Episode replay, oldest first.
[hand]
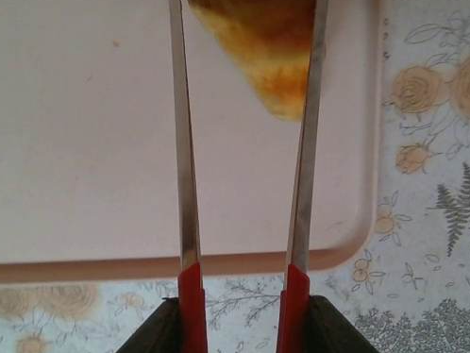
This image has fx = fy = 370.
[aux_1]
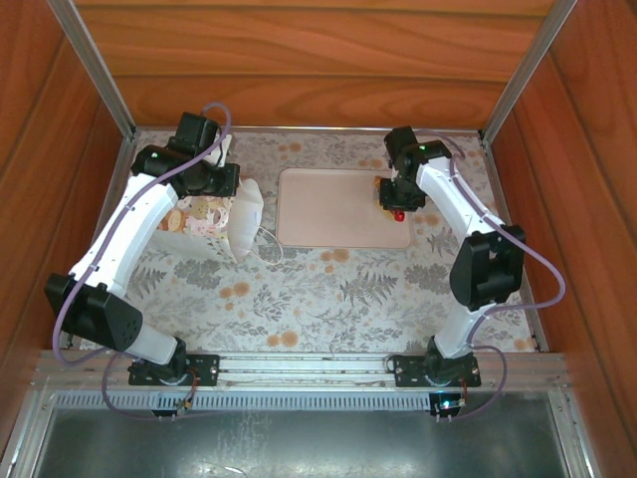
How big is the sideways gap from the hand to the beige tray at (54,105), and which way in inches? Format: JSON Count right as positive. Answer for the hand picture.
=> {"right_in": -4.2}
